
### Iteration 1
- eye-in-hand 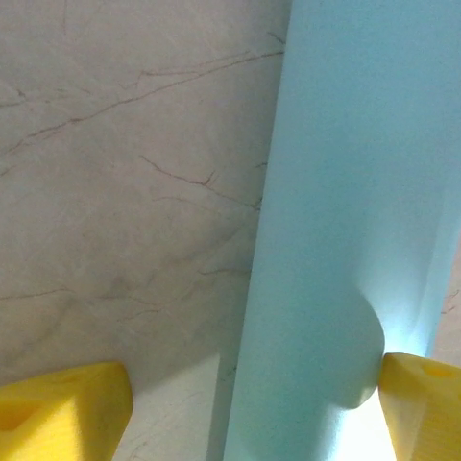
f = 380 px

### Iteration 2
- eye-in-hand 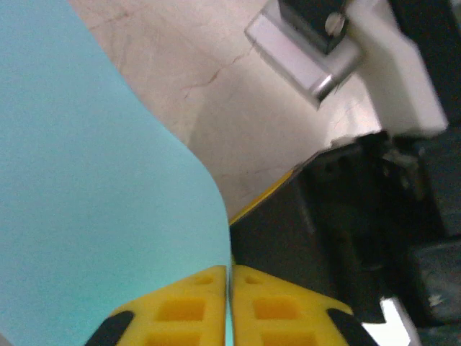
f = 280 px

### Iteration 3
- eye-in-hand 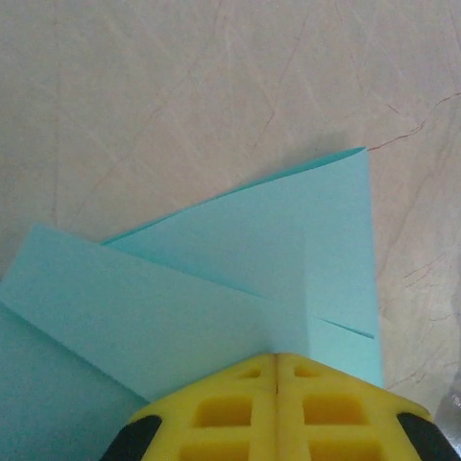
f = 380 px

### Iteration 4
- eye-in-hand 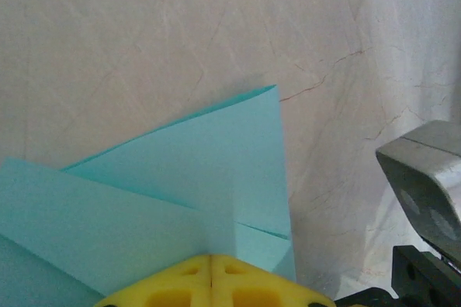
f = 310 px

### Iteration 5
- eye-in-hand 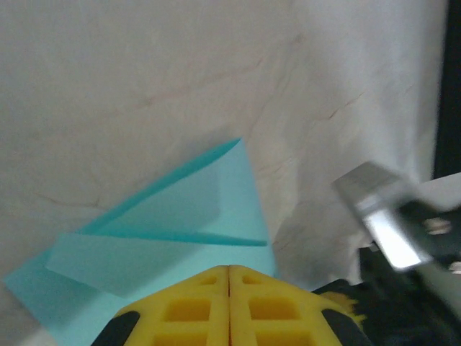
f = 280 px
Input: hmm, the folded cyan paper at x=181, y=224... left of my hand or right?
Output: left
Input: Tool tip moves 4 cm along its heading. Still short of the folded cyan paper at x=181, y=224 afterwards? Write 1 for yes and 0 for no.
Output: 0
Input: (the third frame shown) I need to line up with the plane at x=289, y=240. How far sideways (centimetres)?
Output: right: 0.3
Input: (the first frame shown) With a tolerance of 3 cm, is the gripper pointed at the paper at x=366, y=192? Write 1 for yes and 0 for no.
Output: 0
